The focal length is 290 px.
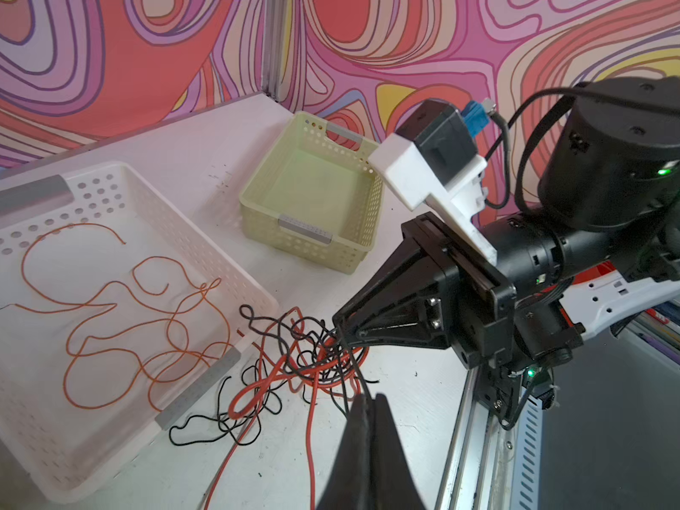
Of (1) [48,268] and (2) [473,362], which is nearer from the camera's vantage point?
(2) [473,362]

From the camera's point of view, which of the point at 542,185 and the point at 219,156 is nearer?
the point at 542,185

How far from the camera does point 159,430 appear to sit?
255 mm

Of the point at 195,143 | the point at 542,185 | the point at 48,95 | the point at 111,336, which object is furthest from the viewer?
the point at 195,143

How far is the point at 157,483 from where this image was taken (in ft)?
0.98

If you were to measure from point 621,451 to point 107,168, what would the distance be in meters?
0.86

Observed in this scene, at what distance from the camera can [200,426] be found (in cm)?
33.1

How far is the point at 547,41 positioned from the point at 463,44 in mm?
141

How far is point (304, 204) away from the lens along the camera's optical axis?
0.56 meters

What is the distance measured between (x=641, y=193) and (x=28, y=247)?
58.1cm

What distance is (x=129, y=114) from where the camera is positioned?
1.867ft

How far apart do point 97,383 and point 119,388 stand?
2.1 centimetres

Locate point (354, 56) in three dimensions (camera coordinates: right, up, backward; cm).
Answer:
(3.6, 42.4, -64.5)

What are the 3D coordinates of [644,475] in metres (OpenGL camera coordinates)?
(0.491, -0.332, -0.415)

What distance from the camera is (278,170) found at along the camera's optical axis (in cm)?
57.3

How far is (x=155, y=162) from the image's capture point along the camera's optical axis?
53.4 cm

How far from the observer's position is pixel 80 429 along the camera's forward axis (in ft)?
1.00

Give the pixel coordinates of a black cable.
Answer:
(344, 384)
